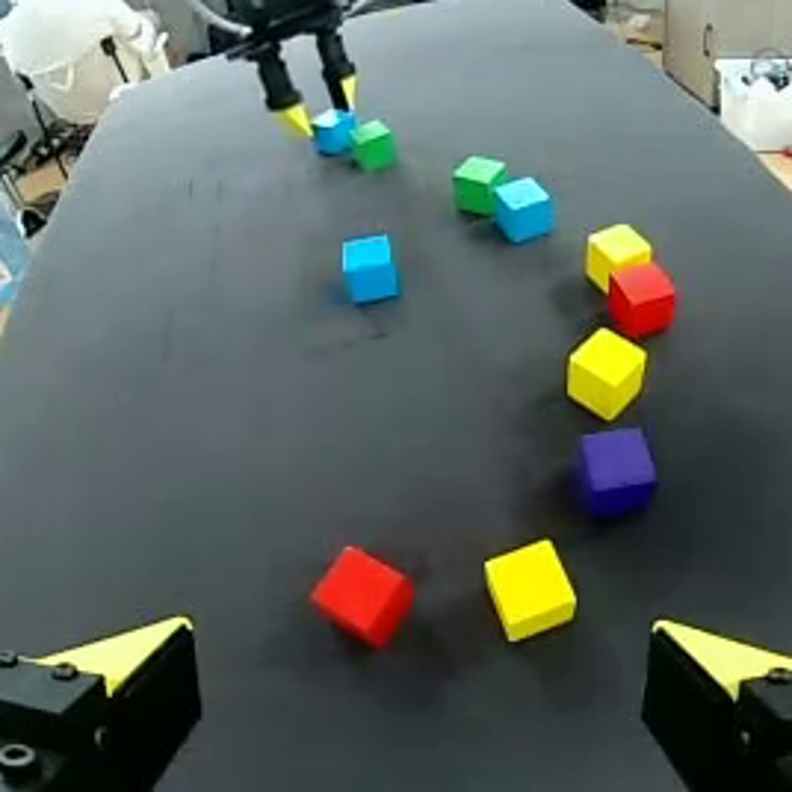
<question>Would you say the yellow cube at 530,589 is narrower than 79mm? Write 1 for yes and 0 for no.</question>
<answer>1</answer>
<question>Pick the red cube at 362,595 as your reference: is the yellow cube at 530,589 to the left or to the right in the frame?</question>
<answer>right</answer>
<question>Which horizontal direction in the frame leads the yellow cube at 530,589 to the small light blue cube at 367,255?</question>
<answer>left</answer>
